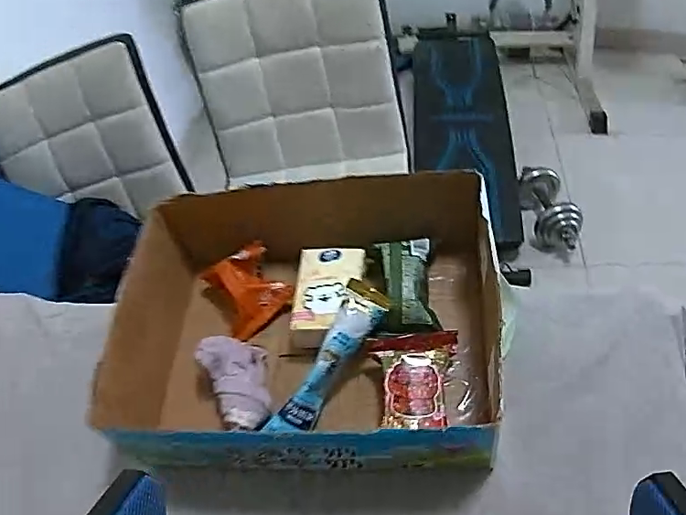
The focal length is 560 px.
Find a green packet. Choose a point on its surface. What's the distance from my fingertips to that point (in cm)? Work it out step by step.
Where the fingertips would meet: at (397, 469), depth ≈ 12.9 cm
Green packet: at (401, 261), depth ≈ 51.5 cm
Ahead = object depth - fingertip depth = 51.5 - 12.9 = 38.6 cm
Right of the fingertips ≈ 0.7 cm
Down from the fingertips ≈ -8.5 cm
Straight-line distance = √(ahead² + right² + down²) = √(38.6² + 0.7² + (-8.5)²) = 39.5 cm
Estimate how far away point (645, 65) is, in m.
1.983
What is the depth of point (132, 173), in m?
1.052
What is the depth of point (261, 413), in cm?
47.4
